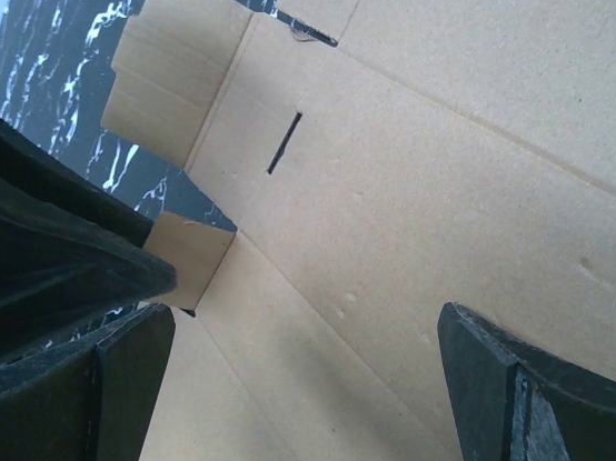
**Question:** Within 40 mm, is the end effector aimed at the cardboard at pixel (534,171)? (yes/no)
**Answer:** no

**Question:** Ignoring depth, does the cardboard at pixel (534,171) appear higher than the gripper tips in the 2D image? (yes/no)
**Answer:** yes

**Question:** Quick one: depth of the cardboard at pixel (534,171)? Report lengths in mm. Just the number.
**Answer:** 143

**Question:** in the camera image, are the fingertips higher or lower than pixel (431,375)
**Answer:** higher

